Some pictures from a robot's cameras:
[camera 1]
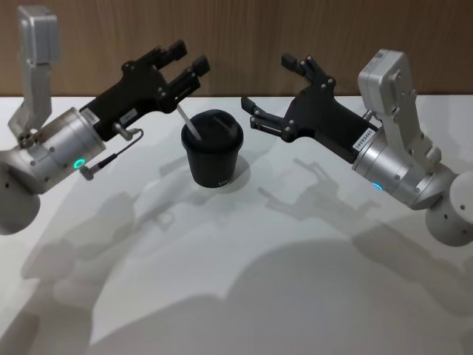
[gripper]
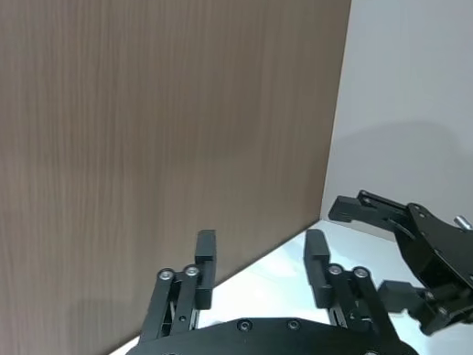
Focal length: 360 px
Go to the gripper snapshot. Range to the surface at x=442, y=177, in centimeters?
about 65.9 cm
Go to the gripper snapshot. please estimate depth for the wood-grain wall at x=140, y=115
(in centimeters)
about 35.8 cm
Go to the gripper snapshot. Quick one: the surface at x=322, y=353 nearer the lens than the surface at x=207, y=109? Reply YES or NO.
YES
